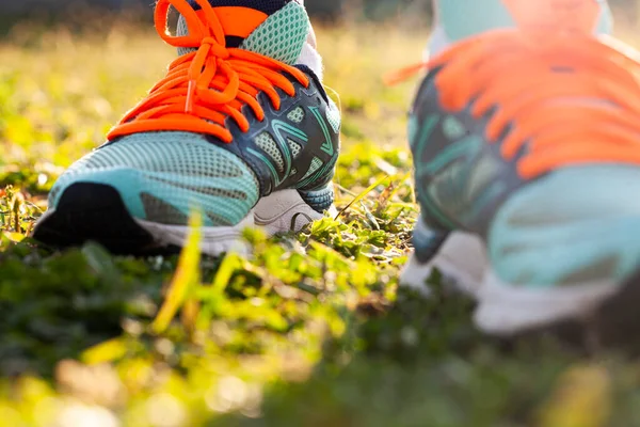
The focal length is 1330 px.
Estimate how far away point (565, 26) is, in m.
0.667
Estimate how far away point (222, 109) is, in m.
0.797
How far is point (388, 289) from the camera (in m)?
0.705
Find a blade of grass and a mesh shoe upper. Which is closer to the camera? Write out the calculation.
Blade of grass: pixel (182, 275), depth ≈ 62.2 cm
Mesh shoe upper: pixel (170, 177), depth ≈ 75.3 cm
Comparison: 62.2 < 75.3
Closer to the camera: blade of grass
